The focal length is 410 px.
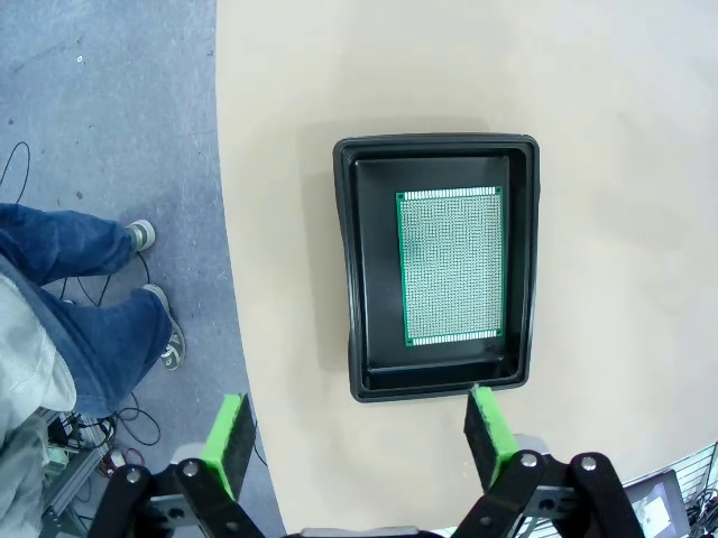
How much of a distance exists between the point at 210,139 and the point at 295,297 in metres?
0.953

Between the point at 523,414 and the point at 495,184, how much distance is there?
0.685ft

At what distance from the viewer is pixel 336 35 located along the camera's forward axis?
254mm

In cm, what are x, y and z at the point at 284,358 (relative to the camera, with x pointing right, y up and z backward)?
(-5.9, -6.7, -31.5)

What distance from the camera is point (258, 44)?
0.253 meters

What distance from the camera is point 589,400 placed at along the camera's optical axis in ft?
1.108

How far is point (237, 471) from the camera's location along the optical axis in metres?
0.115

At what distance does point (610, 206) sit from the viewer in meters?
0.290

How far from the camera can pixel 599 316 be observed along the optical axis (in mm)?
315

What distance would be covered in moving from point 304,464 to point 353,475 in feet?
0.156

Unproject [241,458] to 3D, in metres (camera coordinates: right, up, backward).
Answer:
(-0.038, -0.061, -0.120)

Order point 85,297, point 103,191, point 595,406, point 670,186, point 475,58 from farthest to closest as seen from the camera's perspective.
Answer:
point 85,297
point 103,191
point 595,406
point 670,186
point 475,58

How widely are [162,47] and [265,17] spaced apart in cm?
103.8

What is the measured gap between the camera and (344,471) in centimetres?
34.7

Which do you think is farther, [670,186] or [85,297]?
[85,297]

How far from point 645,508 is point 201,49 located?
155.1 cm

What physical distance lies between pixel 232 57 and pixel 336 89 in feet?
0.264

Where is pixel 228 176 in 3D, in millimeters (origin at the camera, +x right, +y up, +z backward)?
(-95, 71, -278)

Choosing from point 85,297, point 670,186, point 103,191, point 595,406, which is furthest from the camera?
point 85,297

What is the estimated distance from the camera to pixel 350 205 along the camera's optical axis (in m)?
0.256

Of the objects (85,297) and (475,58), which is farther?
(85,297)

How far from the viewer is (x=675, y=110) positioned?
0.878 feet

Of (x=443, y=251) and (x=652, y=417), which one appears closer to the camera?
(x=443, y=251)
